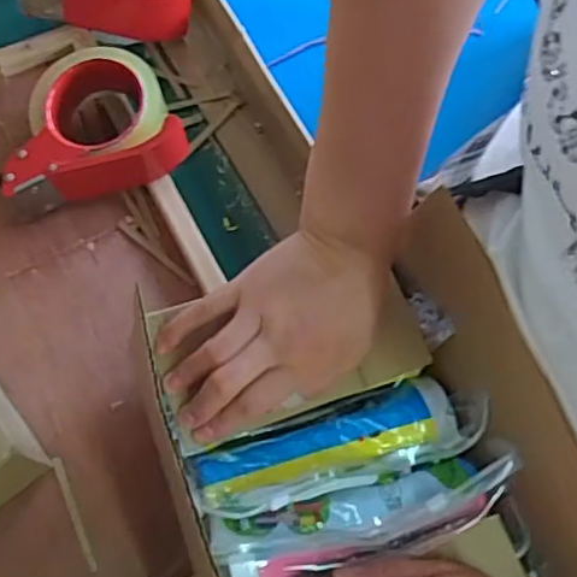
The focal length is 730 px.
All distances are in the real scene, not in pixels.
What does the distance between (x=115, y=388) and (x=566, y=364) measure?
1.055ft

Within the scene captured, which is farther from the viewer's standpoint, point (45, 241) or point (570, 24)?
point (45, 241)

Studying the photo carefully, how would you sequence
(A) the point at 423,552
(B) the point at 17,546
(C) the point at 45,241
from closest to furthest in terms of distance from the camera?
1. (A) the point at 423,552
2. (B) the point at 17,546
3. (C) the point at 45,241

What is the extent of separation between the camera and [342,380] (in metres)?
0.431

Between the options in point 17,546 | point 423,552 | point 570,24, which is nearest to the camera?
point 570,24

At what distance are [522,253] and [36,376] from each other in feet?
1.170

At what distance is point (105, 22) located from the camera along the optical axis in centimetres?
60.8

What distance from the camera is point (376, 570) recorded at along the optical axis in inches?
16.06

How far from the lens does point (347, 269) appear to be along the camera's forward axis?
0.425 meters

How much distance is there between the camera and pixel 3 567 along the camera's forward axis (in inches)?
19.42

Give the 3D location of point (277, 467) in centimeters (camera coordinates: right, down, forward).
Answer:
(-0.7, 10.3, 42.7)

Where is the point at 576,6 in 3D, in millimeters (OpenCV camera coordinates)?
(89, -88, 232)

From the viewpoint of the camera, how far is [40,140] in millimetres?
535

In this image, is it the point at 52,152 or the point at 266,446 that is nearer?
the point at 266,446

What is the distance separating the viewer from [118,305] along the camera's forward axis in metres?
0.565

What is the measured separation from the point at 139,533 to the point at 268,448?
0.146 meters

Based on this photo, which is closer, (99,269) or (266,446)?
(266,446)

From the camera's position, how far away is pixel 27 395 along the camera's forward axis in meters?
0.528

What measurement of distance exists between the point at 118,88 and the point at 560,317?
15.55 inches

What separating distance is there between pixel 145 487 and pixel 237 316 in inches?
7.64

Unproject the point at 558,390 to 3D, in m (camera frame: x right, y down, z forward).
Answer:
(0.133, 0.050, 0.382)

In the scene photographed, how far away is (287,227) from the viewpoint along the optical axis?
1.993 ft

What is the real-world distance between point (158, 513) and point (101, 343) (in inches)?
5.23
